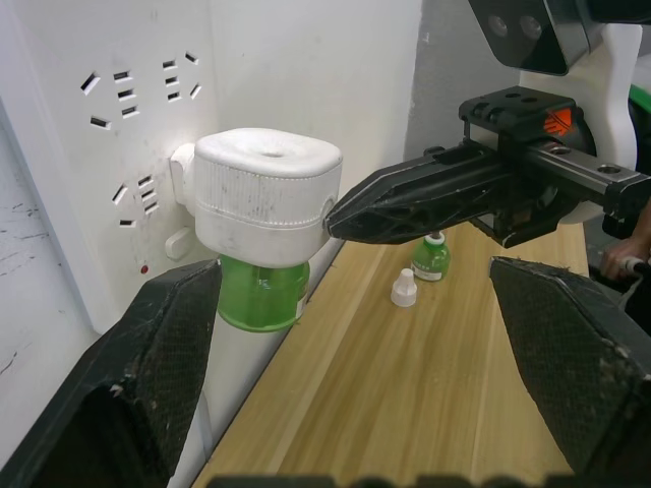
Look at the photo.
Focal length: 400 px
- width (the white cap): 28 millimeters
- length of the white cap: 42 millimeters
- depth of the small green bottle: 467 millimeters
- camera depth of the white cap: 437 millimeters
